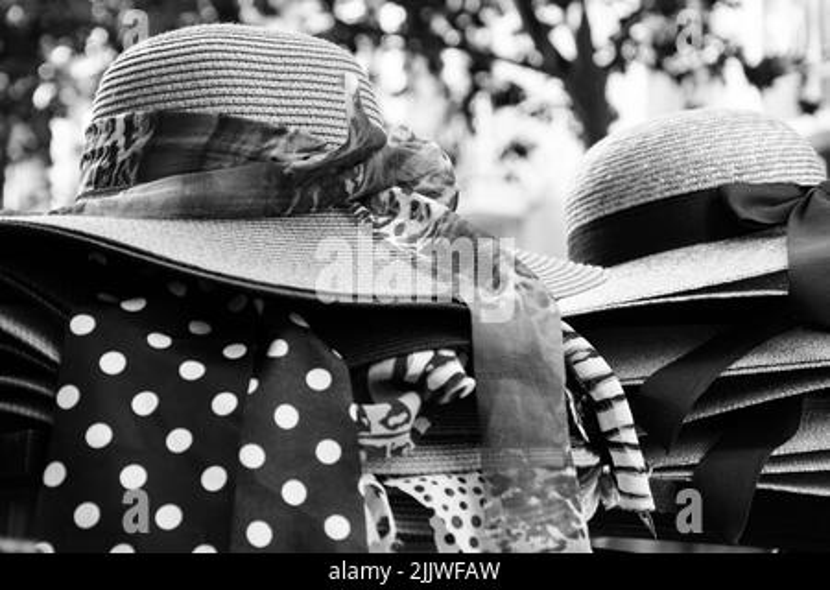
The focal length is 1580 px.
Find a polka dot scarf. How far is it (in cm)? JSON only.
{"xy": [200, 432], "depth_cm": 86.4}
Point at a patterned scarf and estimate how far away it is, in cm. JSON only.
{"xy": [404, 224], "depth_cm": 98.3}
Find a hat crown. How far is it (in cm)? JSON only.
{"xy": [237, 80], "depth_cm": 97.7}
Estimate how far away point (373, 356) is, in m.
0.903
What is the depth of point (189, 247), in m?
0.899
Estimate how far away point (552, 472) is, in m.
0.906
